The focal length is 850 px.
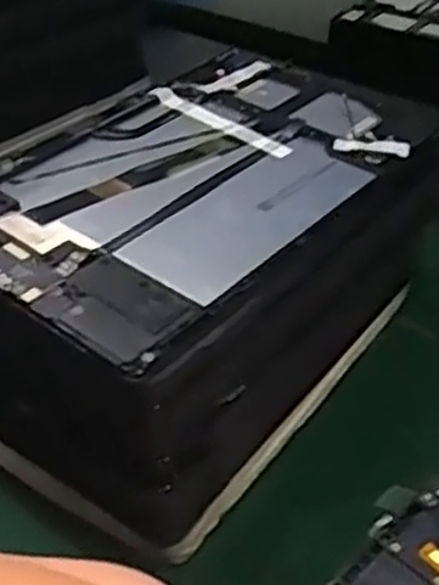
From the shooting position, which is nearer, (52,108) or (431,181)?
(431,181)

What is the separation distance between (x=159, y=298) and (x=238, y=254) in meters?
0.044

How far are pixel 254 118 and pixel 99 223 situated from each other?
0.417 feet

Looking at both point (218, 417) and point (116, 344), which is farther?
point (218, 417)

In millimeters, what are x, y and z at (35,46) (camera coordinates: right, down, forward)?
(-115, -154, 514)

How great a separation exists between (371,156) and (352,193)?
0.037 m

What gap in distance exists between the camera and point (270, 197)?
393mm

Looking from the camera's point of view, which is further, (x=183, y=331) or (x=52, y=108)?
(x=52, y=108)

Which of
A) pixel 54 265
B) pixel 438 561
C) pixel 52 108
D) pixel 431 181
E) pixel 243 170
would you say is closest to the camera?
pixel 438 561

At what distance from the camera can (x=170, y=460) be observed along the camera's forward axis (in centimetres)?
33.1

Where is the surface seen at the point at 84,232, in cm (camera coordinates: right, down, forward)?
(-5.9, -2.6, 36.6)

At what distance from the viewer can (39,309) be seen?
0.322 m

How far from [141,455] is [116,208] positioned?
0.118 metres

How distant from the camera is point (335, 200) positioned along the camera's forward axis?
0.388 meters

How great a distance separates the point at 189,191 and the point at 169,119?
0.247 ft

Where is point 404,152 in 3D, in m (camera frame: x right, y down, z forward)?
(0.091, -0.070, 0.422)

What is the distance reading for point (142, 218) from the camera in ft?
1.244

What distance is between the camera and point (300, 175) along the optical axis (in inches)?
16.14

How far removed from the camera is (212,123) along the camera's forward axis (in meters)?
0.446

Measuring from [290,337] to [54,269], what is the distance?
0.107 meters

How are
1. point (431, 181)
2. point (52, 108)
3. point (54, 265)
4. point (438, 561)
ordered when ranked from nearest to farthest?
point (438, 561), point (54, 265), point (431, 181), point (52, 108)

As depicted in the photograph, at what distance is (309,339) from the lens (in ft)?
1.303

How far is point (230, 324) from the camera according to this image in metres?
0.331
